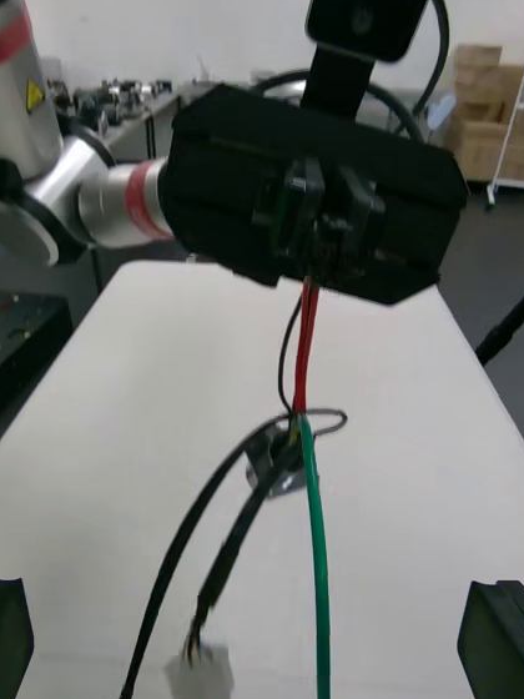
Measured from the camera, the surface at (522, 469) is 65.6 cm away.
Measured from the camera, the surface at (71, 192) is 40.7 cm away.
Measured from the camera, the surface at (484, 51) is 408.2 cm away.
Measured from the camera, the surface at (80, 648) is 43.9 cm away.
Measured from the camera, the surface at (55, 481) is 60.3 cm away.
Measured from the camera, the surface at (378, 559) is 53.2 cm away.
